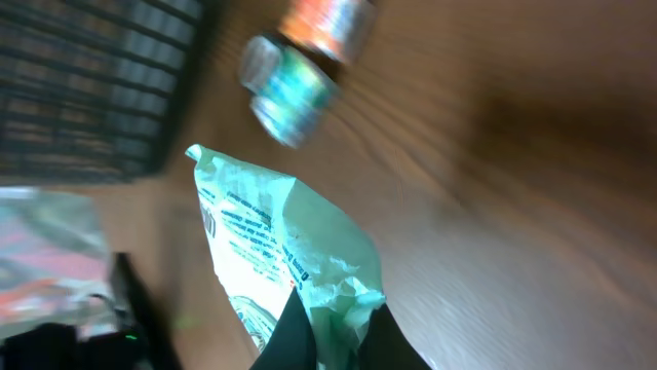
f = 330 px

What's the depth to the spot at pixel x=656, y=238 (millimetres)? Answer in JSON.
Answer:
{"answer_mm": 160}
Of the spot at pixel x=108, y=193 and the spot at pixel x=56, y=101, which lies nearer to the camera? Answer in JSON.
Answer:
{"answer": "spot at pixel x=56, y=101"}
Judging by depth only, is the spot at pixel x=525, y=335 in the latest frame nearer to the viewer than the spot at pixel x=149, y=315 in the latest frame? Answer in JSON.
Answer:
{"answer": true}
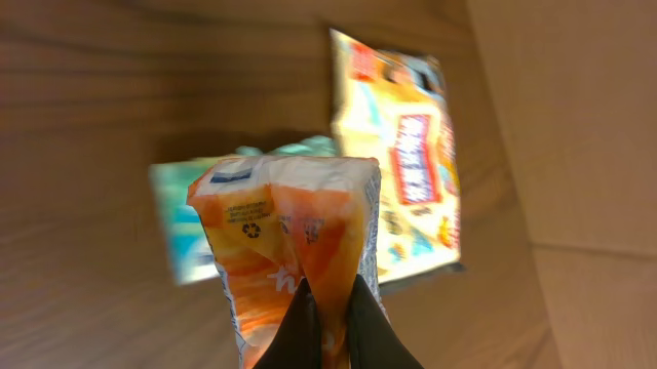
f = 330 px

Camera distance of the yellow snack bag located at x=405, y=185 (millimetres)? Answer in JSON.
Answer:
{"answer_mm": 275}
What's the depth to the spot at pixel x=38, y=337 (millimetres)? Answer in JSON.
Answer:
{"answer_mm": 184}
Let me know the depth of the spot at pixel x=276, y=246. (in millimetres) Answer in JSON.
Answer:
{"answer_mm": 92}
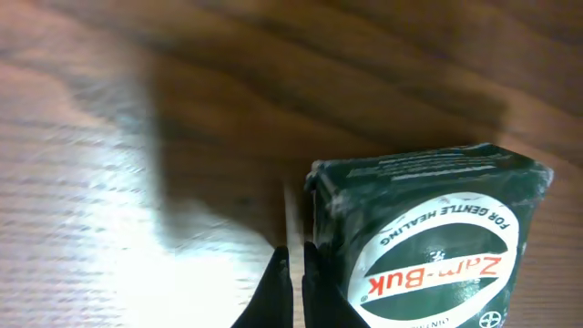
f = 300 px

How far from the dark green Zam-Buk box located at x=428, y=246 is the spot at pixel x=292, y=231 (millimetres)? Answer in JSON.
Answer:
{"answer_mm": 42}
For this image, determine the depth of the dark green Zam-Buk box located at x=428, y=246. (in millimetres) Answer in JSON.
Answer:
{"answer_mm": 78}
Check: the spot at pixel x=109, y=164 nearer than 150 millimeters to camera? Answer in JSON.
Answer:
{"answer": true}
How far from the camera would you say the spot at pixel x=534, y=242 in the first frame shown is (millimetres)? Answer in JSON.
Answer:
{"answer_mm": 193}
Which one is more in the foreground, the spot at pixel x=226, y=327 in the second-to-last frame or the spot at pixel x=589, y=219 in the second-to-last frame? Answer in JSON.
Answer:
{"answer": "spot at pixel x=226, y=327 in the second-to-last frame"}
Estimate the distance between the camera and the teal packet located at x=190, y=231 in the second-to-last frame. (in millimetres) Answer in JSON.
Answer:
{"answer_mm": 201}
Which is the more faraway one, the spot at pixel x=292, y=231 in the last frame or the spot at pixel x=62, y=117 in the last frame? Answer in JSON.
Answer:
{"answer": "spot at pixel x=292, y=231 in the last frame"}
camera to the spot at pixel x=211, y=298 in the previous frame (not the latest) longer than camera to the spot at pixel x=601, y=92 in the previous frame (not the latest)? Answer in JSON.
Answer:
{"answer": false}
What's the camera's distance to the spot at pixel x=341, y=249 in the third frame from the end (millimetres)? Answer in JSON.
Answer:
{"answer_mm": 89}
